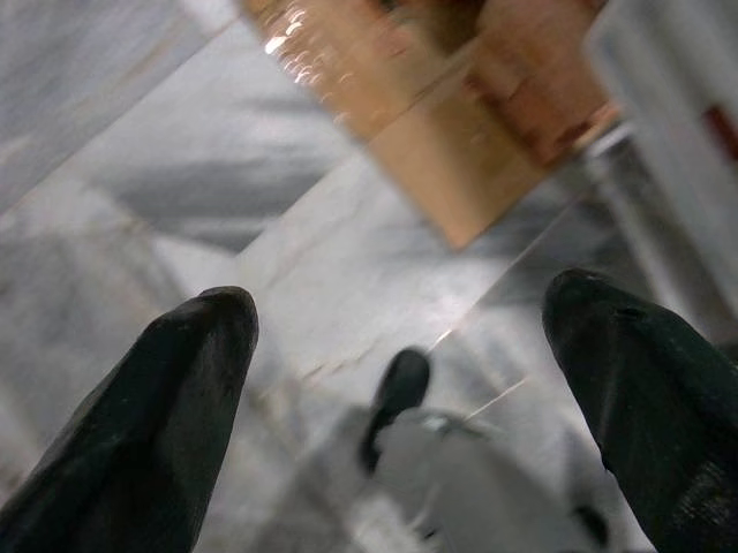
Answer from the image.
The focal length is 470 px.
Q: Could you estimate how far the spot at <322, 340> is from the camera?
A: ~69.5 centimeters
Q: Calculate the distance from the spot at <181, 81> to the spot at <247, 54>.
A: ~11.7 centimeters
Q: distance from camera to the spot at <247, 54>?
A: ~77.6 centimeters
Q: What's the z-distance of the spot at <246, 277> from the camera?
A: ~70.7 centimeters
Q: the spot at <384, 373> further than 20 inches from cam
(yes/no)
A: yes
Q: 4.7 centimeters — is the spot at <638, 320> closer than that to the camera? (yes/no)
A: no
